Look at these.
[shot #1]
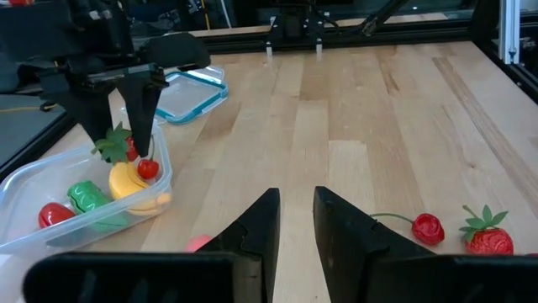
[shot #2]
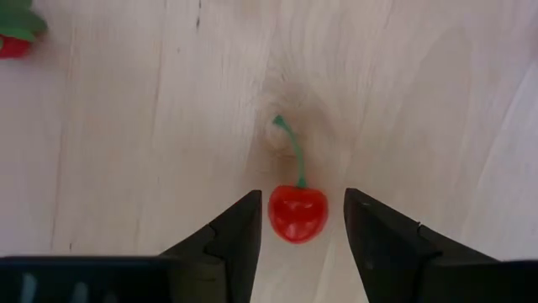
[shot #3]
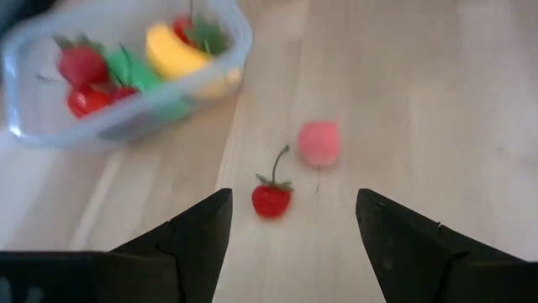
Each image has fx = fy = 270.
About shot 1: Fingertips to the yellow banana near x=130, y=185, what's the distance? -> 24.7 cm.
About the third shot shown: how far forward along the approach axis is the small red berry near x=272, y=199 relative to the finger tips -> 6.0 cm in the pointing direction.
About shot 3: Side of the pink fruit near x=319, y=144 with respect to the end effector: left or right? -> Right!
